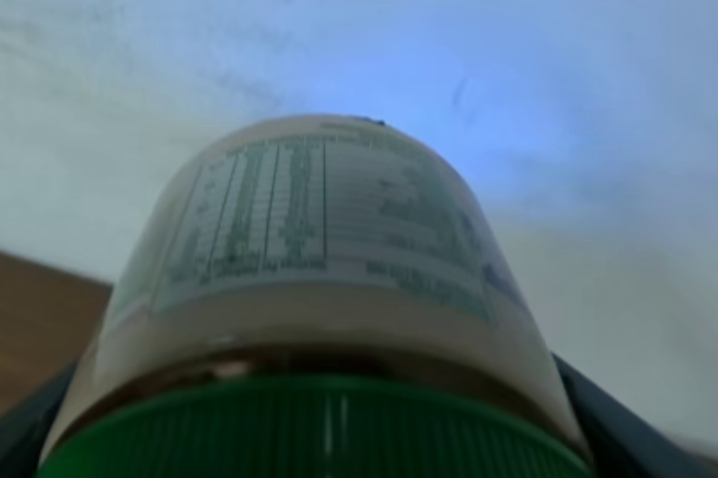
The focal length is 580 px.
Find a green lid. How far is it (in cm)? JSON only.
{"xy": [267, 446], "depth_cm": 5.1}
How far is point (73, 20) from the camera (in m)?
0.218
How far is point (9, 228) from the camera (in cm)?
30.5
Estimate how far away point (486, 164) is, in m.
0.221
